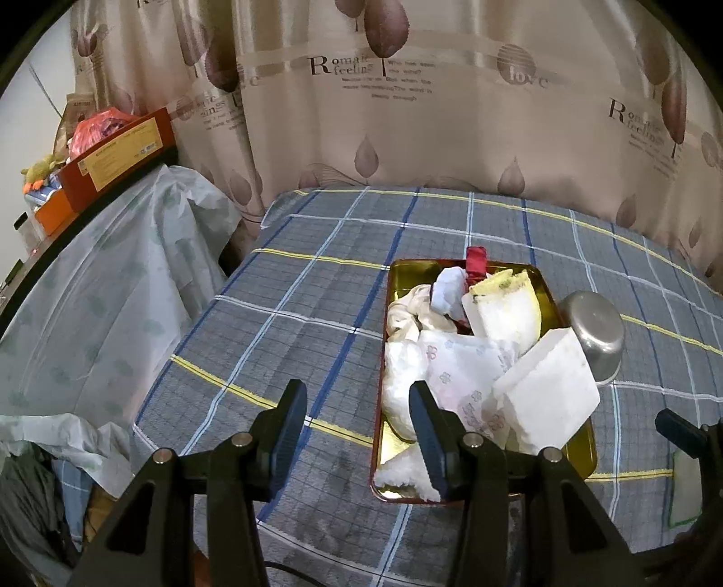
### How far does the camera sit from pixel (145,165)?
~0.489 meters

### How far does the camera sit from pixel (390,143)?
~0.452 meters

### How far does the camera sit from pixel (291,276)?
~0.371 meters

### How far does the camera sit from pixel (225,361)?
~0.287 meters

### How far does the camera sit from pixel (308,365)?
~0.273 meters

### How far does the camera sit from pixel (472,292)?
~0.196 meters

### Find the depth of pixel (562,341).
~0.143 meters

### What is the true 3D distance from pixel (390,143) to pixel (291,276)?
~0.320 meters

